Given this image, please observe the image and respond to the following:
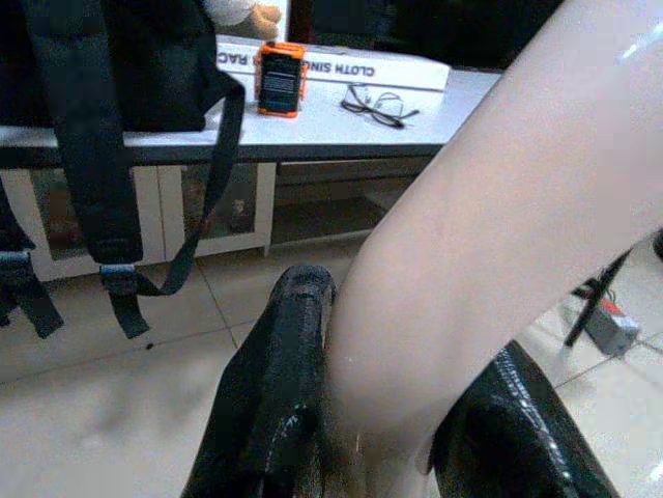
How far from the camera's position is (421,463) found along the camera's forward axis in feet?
0.214

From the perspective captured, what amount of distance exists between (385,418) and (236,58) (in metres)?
0.743

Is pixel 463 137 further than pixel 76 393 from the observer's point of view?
No

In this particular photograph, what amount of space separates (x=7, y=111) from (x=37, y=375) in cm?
73.9

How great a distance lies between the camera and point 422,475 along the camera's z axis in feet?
0.219

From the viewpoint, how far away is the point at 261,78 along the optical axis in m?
0.543

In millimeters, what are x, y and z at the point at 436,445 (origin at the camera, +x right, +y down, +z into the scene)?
(16, 31, 65)

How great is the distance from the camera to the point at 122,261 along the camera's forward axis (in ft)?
1.221

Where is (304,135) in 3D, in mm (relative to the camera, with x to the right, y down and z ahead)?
(-34, -134, 512)

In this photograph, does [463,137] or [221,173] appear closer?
[463,137]

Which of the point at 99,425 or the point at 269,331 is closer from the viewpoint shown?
the point at 269,331

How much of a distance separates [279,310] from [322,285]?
13 millimetres

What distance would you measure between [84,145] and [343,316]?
308mm

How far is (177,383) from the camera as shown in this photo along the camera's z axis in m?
0.939

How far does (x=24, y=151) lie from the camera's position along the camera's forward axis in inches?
14.55

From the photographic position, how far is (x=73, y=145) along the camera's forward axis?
29.6cm

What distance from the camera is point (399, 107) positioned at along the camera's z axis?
69.7cm

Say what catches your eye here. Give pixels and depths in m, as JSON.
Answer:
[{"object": "long white box", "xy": [341, 68], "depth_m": 0.818}]
